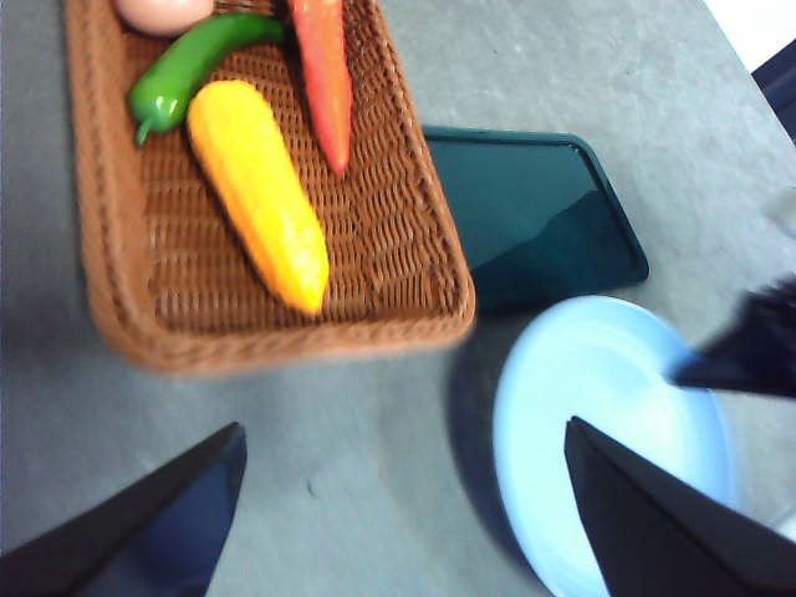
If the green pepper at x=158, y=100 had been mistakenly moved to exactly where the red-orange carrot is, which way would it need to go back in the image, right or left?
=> Left.
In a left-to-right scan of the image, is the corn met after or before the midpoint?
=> Before.
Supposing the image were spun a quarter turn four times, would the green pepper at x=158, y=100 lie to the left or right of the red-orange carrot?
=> Left.
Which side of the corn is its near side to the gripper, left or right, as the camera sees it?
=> Right.
